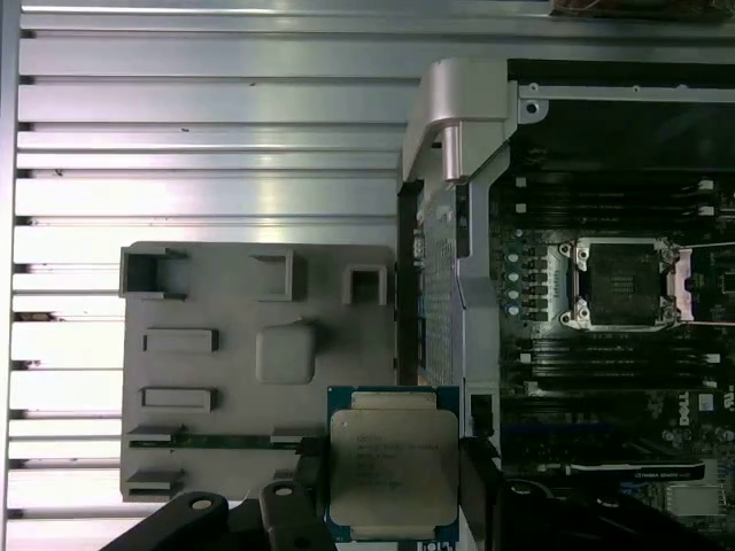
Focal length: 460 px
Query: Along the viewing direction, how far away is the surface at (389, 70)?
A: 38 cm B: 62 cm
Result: A: 38 cm
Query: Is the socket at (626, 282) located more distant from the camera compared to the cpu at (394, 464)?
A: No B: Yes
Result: B: Yes
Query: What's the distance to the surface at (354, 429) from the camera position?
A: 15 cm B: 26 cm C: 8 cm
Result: A: 15 cm
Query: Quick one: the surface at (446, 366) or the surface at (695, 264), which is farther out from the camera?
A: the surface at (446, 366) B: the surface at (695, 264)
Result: B: the surface at (695, 264)
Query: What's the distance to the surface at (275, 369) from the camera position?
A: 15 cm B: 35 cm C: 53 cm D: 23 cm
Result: D: 23 cm
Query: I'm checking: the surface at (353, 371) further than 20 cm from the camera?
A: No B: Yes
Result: B: Yes
